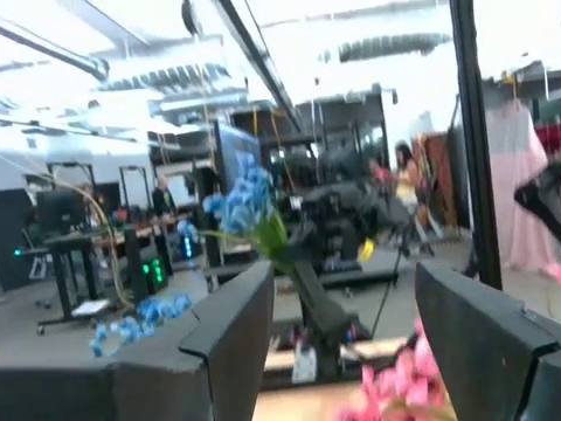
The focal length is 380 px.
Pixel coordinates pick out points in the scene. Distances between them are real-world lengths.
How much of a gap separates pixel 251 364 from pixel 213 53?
483.3 cm

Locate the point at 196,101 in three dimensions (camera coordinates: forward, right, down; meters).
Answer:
(5.259, -1.116, -1.478)

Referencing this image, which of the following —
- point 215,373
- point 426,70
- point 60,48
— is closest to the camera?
point 215,373

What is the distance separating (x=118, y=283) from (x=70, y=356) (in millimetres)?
1136

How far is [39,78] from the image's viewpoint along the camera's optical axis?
4.737 m

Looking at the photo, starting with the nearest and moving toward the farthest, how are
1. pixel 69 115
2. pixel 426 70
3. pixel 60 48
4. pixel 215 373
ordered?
pixel 215 373 < pixel 60 48 < pixel 426 70 < pixel 69 115

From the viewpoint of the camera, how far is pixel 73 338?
12.602 ft

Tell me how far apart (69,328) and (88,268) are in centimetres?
65.3

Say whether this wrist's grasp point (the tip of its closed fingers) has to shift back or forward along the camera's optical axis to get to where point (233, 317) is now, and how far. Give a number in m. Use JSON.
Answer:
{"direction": "back", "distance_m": 0.037}

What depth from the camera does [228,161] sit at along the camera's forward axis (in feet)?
4.651

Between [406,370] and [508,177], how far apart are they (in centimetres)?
434.5

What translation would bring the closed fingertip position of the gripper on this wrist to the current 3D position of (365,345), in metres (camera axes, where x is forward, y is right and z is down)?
(0.831, 0.195, 0.322)

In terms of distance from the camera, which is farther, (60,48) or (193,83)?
(193,83)

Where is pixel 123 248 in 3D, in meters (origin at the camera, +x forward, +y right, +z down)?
(4.530, -1.795, 0.438)

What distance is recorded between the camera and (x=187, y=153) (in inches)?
220.59

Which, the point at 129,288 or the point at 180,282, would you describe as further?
the point at 180,282

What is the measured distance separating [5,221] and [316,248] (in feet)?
19.779

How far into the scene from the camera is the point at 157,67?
4.519 meters

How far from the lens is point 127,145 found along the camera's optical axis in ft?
18.310

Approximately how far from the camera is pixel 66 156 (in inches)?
213.00

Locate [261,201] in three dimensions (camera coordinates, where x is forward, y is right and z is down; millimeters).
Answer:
(576, -28, -13)

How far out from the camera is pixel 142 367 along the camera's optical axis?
0.135 ft

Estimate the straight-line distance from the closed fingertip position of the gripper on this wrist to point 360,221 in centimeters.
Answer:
51.2

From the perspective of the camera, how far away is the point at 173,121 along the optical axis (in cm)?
555.8

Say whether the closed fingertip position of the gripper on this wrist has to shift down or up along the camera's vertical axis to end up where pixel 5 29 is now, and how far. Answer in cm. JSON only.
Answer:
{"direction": "up", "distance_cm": 165.6}

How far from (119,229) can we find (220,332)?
188.18 inches

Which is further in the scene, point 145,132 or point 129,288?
point 145,132
